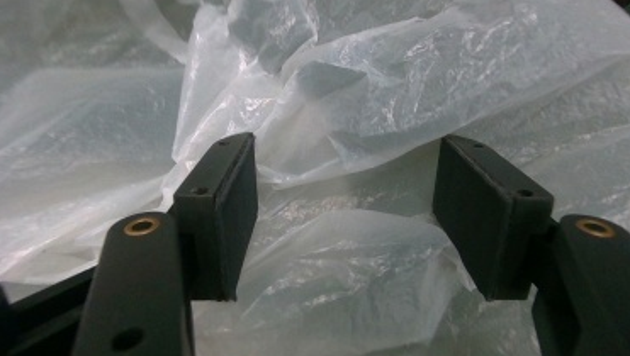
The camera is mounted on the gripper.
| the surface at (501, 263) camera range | 7.9 cm. |
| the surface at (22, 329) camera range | 6.7 cm. |
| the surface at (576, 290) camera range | 6.1 cm. |
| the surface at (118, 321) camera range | 5.4 cm. |
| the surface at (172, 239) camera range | 7.1 cm. |
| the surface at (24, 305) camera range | 6.8 cm. |
